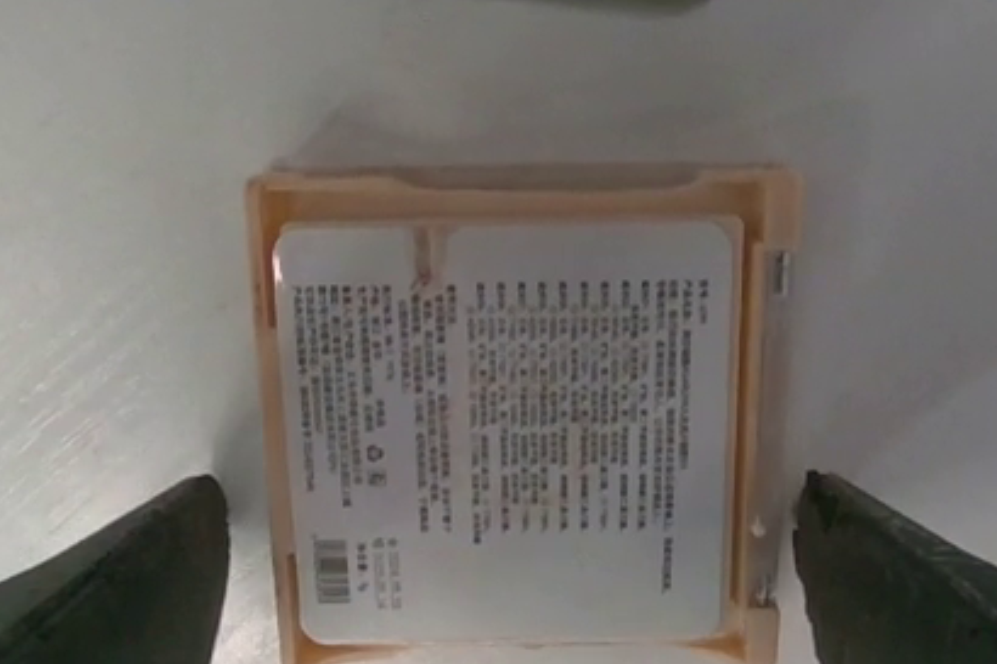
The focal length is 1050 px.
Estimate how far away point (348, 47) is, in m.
0.137
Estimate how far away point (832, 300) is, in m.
0.145
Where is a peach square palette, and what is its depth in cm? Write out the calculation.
Pixel: (526, 426)
Opposite edges: (263, 423), (769, 419)
Span in the image = √((769 - 263)² + (423 - 419)²) = 506 px
Physical span ≈ 6.8 cm
Depth = focal length × physical span / span in the image = 1050 × 6.8 / 506 = 14.1 cm
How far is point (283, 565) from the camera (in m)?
0.144
